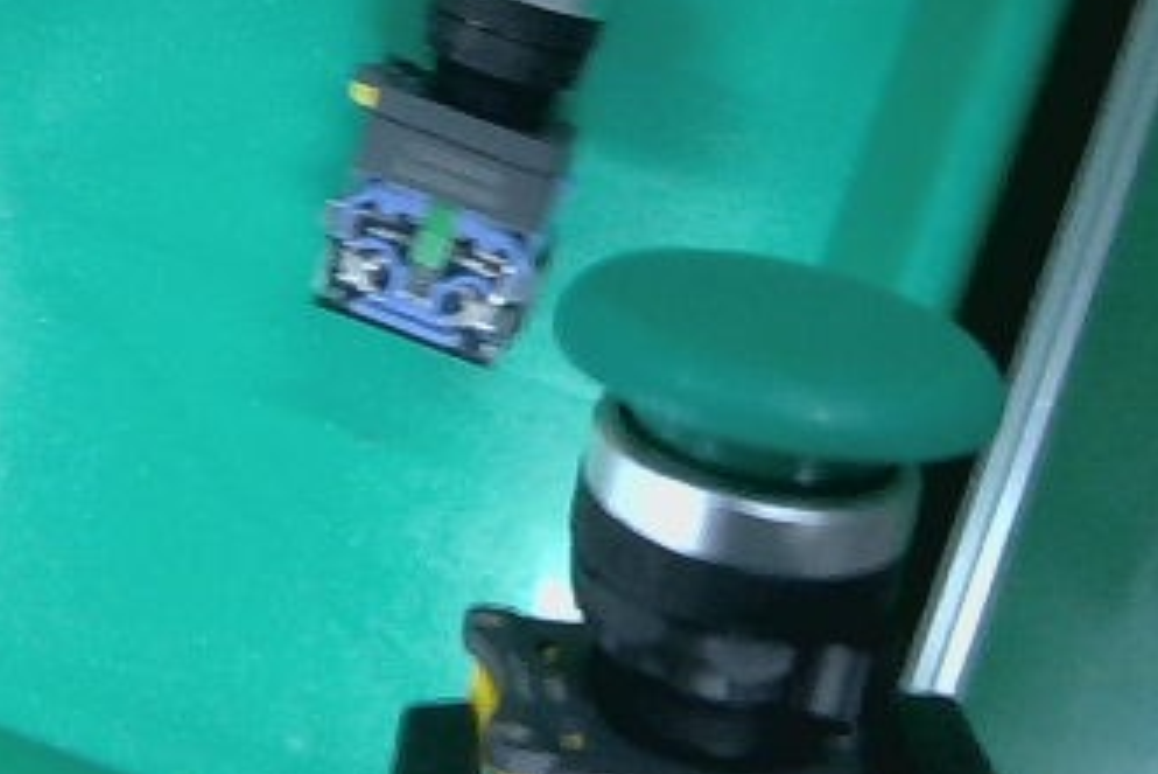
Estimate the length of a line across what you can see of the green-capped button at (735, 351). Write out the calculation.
Physical size ≈ 4.0 cm
Endpoints: (559, 326), (1002, 391)
Apparent size = sqrt((1002 - 559)^2 + (391 - 326)^2) = 448 px
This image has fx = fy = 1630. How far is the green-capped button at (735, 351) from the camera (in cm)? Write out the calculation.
Depth = focal length * physical size / apparent size = 1630 * 4.0 / 448 = 14.6 cm
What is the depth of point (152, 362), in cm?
30.4
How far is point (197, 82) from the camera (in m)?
0.295
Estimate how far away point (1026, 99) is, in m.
0.255
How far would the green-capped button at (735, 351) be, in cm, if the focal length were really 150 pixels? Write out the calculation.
Depth = focal length * physical size / apparent size = 150 * 4.0 / 448 = 1.3 cm
